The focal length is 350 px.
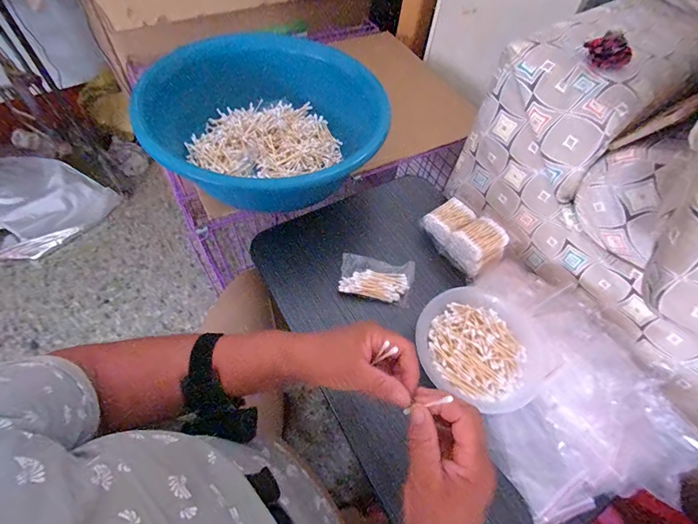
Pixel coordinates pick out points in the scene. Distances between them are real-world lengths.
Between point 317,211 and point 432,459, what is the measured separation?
46.7 centimetres

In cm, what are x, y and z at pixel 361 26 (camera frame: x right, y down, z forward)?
(3.7, -69.5, 103.1)

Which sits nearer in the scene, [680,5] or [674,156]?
[674,156]

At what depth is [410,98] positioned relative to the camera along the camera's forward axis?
38.52 inches

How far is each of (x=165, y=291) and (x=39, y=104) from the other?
68.5 centimetres

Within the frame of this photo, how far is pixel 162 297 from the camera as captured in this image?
1.04m

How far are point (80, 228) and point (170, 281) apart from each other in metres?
0.34

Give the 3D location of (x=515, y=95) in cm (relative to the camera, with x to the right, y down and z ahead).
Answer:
(22.8, -22.7, 47.8)

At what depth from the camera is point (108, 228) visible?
3.688 ft

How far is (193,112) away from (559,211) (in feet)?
2.10

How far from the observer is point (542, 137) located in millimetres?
468

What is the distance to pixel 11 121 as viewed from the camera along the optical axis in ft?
3.54

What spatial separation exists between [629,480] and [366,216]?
0.54 m

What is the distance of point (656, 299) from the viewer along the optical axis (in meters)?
0.34

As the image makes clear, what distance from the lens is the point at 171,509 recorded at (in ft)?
0.70

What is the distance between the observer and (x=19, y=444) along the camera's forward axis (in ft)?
0.60

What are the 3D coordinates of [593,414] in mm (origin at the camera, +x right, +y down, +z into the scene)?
(312, 194, 446)

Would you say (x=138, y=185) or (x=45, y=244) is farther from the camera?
(x=138, y=185)

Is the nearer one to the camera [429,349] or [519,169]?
[429,349]

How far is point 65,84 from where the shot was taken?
104.6cm

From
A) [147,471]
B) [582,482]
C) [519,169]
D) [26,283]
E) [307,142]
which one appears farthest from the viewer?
[26,283]

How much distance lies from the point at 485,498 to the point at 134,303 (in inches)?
41.29

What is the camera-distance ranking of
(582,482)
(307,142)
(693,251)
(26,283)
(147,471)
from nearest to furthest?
1. (147,471)
2. (693,251)
3. (582,482)
4. (307,142)
5. (26,283)
